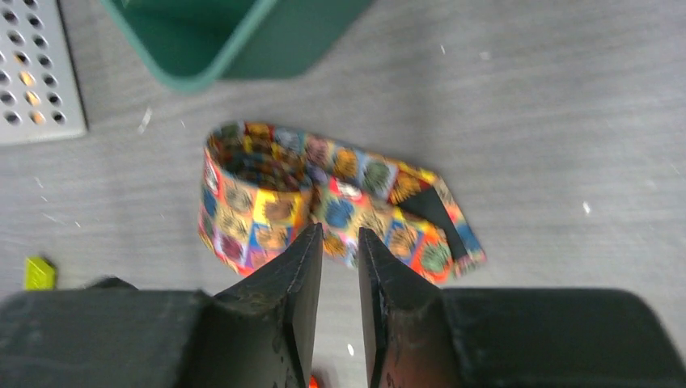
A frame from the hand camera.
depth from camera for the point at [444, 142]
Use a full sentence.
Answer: Judging by eye, the point at [444, 142] is 0.193 metres from the camera.
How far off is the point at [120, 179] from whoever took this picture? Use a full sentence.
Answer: Along the camera's viewing axis, the point at [120, 179] is 0.311 metres out.
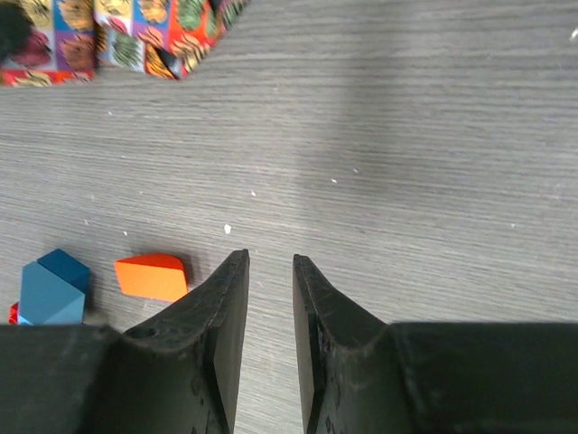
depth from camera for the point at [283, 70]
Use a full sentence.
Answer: Judging by eye, the point at [283, 70] is 0.178 metres from the camera.
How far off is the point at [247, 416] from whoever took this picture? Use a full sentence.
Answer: Along the camera's viewing axis, the point at [247, 416] is 0.280 metres out.
